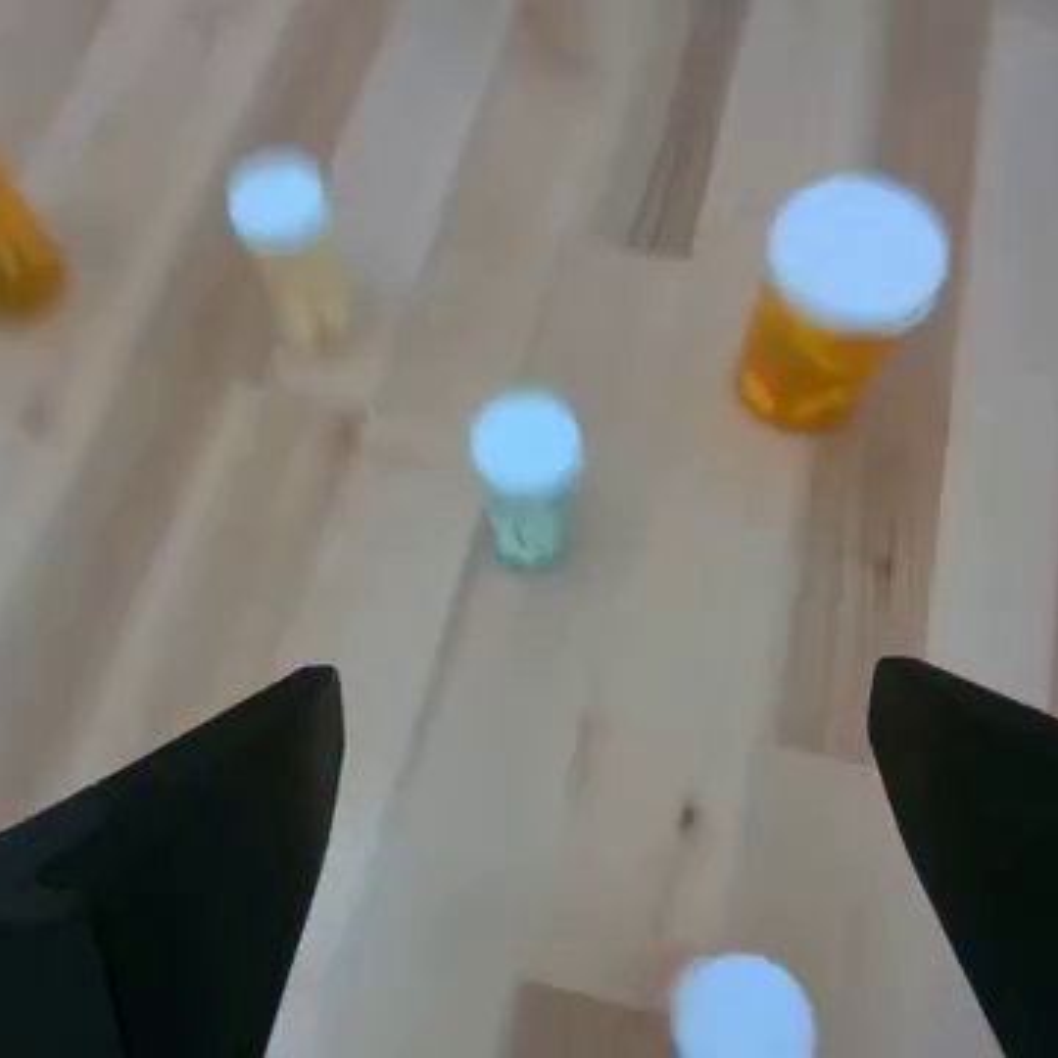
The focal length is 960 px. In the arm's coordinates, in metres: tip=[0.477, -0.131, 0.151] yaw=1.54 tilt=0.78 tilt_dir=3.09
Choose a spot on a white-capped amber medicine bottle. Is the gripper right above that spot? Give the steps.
White-capped amber medicine bottle: at (853, 239)
Going straight down, the gripper lands at: (544, 856)
Error right in the picture ≈ 0.078 m
Error up in the picture ≈ 0.142 m
Picture right, in the arm's axes = (cos(yaw), sin(yaw)) = (cos(1.54), sin(1.54)) = (0.031, 1.000)
Picture up, in the arm's axes = (-sin(yaw), cos(yaw)) = (-1.000, 0.031)
Move = error right · picture right + error up · picture up = 0.078 · (0.031, 1.000) + 0.142 · (-1.000, 0.031) = (-0.140, 0.082) m
Goal = tip + move = (0.477, -0.131) + (-0.140, 0.082) = (0.337, -0.049) m
Distance to move = √((-0.140)² + 0.082²) = 0.162 m
Lined up (within 0.02 m)? 0.162 ≥ 0.02, so no
